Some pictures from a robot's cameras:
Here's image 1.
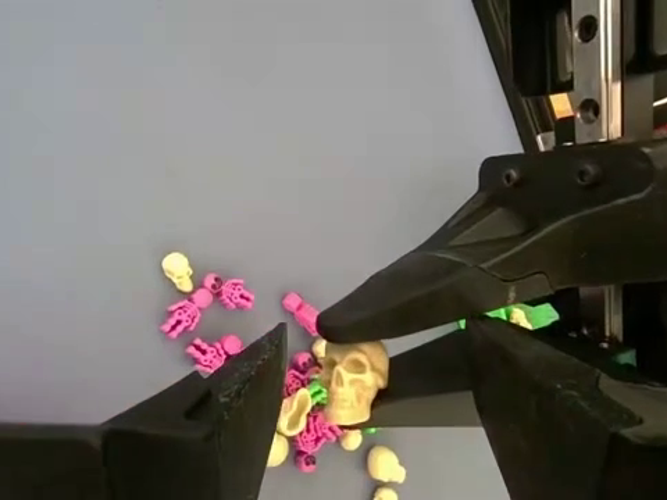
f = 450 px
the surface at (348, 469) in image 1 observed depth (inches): 12.5
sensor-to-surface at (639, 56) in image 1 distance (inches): 4.6
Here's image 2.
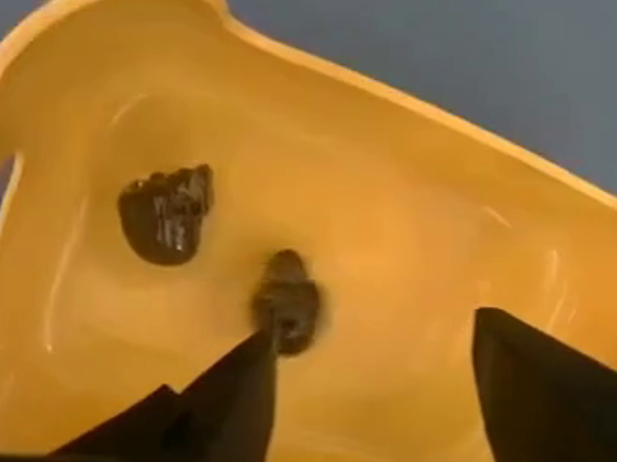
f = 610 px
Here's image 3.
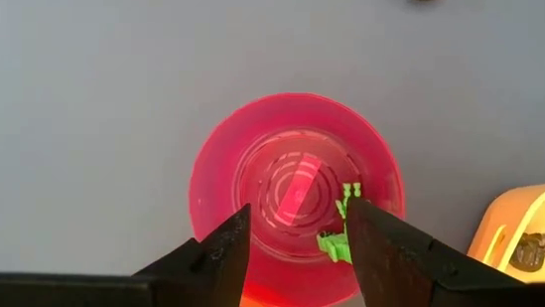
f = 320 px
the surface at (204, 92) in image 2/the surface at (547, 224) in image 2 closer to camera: surface at (204, 92) in image 2
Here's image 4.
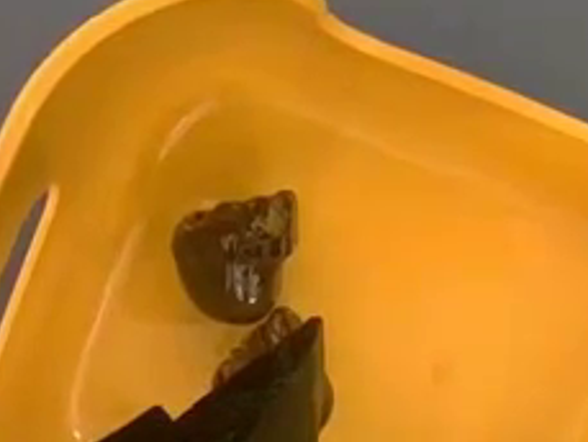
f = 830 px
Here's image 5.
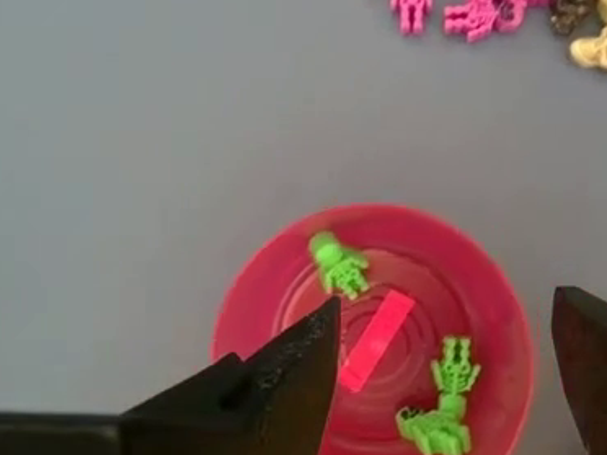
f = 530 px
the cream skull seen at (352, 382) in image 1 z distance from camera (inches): 4.0
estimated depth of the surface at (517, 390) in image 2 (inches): 3.4
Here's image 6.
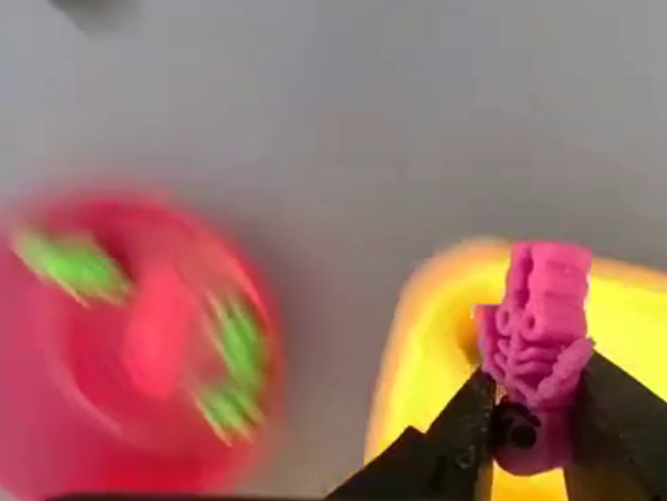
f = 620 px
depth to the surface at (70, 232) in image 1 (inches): 9.5
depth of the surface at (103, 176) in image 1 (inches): 10.2
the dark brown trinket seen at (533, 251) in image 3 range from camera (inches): 7.1
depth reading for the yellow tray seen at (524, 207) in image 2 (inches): 6.1
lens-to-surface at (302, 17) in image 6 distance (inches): 9.7
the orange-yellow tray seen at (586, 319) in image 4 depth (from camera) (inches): 6.5
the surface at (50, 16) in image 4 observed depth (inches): 5.9
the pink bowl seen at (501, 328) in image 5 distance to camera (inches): 7.9
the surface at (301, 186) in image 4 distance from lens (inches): 6.1
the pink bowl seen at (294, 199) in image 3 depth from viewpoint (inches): 8.5
